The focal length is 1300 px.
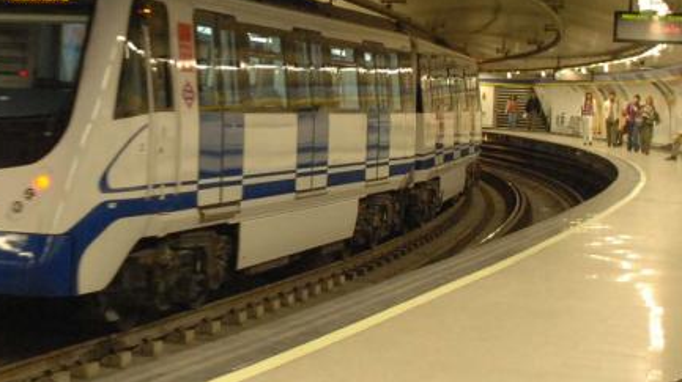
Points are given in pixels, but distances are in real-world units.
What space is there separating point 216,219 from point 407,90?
257 inches

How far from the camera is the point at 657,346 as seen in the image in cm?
755

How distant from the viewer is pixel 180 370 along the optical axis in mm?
6834

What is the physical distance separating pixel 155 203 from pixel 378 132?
5.92 meters

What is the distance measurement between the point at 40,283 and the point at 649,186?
14998 mm

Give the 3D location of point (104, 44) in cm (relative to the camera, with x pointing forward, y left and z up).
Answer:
(941, 167, 105)

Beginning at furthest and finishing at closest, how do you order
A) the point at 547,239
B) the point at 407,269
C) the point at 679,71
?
the point at 679,71 > the point at 407,269 > the point at 547,239

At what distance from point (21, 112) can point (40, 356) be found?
5.63 ft

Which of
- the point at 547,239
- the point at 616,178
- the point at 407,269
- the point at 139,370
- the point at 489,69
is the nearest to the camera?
the point at 139,370

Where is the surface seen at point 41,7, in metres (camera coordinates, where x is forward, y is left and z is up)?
(9.68, 2.18, 1.35)

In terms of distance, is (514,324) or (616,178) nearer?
(514,324)

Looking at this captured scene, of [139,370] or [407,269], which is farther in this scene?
[407,269]

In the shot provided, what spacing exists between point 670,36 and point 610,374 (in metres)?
14.9

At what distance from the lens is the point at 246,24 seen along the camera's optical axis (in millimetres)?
11481

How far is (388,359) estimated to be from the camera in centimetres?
700

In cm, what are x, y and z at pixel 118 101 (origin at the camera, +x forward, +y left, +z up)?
(947, 158, 65)

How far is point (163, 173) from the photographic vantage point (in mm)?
10020

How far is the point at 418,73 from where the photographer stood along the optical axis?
58.1 feet

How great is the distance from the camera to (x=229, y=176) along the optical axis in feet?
36.4

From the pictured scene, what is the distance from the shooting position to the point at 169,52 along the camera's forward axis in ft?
33.0

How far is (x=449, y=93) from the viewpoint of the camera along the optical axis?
20.3m

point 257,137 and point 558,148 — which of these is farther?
point 558,148

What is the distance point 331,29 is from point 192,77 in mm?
3730
